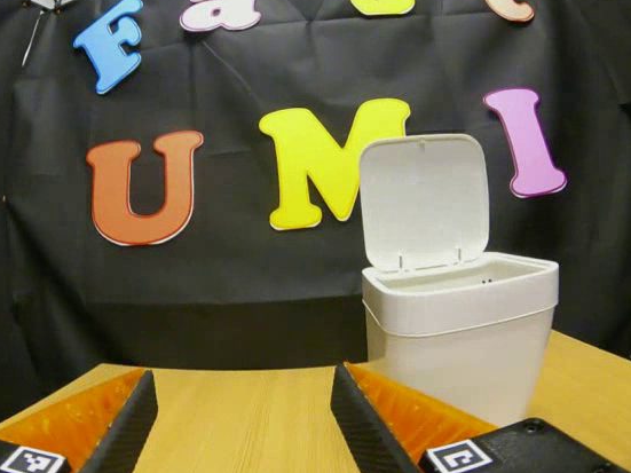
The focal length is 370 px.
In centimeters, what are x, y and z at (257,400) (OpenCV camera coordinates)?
(-8.5, 31.2, 55.1)

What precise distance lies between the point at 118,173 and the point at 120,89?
0.838 ft

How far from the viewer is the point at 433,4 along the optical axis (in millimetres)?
800

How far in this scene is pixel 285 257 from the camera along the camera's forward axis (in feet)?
2.396

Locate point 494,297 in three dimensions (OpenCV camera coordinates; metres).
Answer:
(0.159, 0.061, 0.292)

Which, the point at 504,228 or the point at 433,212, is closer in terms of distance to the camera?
the point at 433,212

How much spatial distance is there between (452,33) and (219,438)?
1.117 metres

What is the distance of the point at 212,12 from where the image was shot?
757 millimetres

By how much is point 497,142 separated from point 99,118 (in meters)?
0.966

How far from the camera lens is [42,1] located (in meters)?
0.762

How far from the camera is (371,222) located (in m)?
0.467

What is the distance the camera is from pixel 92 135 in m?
0.717

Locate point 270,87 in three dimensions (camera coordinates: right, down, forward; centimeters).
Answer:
(-9.0, -38.3, 76.4)

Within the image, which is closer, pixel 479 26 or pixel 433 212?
pixel 433 212

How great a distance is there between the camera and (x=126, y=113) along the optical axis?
2.387 feet

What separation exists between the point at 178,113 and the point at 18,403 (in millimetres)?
905

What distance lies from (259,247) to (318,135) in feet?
0.986

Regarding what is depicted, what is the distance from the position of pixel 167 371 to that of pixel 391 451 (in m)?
0.707

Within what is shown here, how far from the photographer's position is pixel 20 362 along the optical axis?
622 mm

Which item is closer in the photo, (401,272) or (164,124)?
(401,272)

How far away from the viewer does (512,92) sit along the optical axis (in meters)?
0.756
